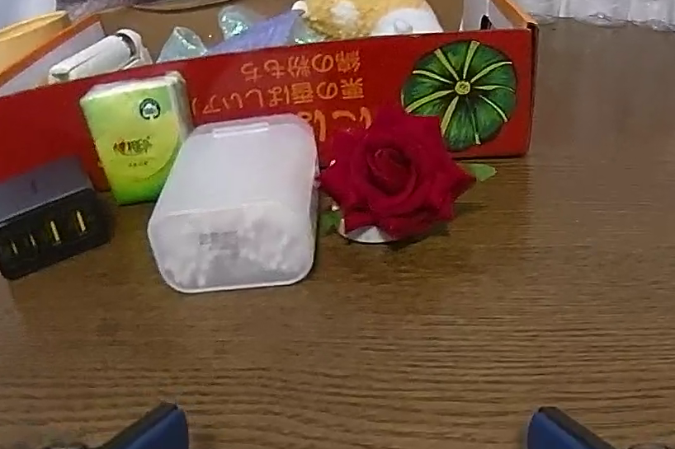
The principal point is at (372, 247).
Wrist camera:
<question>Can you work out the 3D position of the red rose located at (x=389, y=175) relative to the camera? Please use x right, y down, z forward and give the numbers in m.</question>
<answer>(0.011, -0.036, 0.241)</answer>
